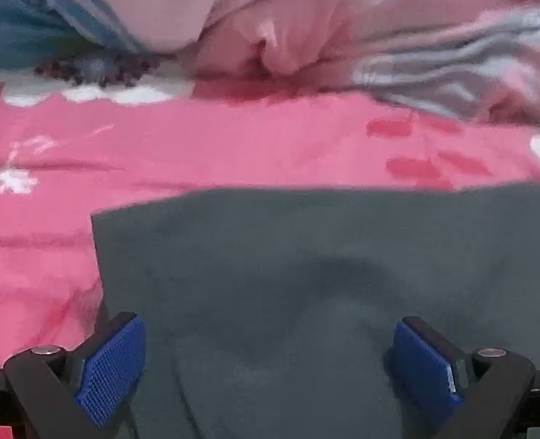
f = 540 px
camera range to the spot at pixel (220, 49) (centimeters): 49.7
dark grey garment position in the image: (341, 272)
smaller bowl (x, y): Smaller bowl not visible
